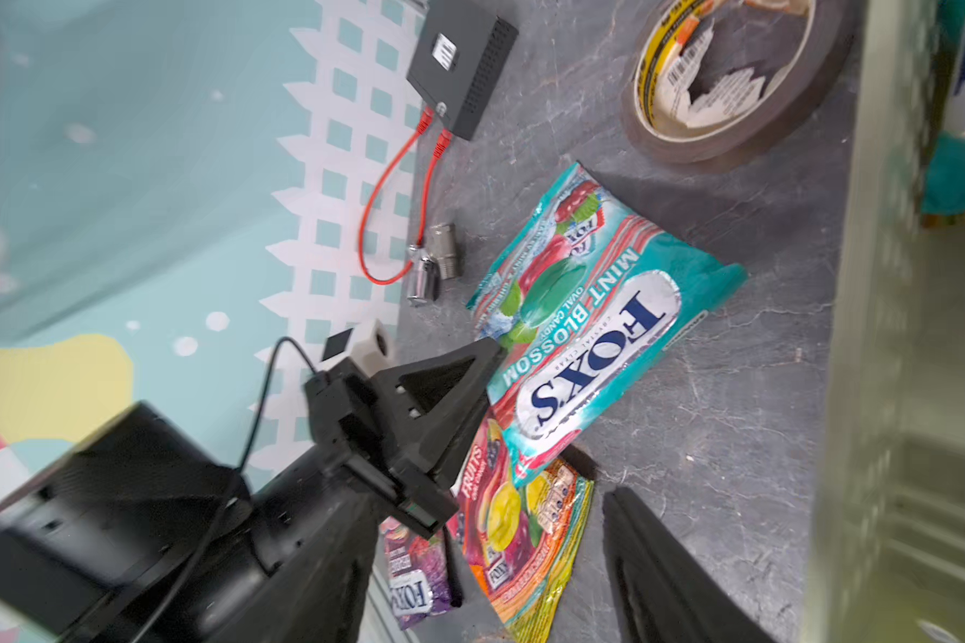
how far the teal candy bag at pixel (595, 289) from gripper fingers
Roughly is fine.
=> ~13 centimeters
